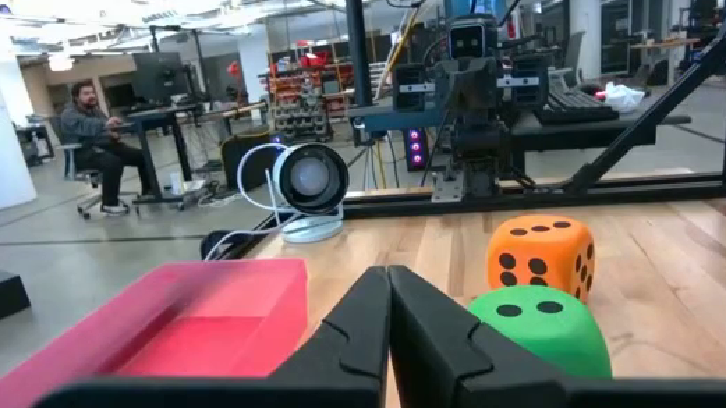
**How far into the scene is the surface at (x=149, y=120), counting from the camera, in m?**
It's about 4.174 meters away.

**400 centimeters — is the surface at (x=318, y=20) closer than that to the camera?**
No.

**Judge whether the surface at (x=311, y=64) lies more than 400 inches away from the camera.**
No.

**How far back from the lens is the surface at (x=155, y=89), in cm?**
Looks like 441.3 centimeters.

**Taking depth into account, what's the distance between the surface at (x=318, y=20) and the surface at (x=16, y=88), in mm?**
Roughly 3597 millimeters.

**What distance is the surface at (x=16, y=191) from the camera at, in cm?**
That's 486.3 centimeters.

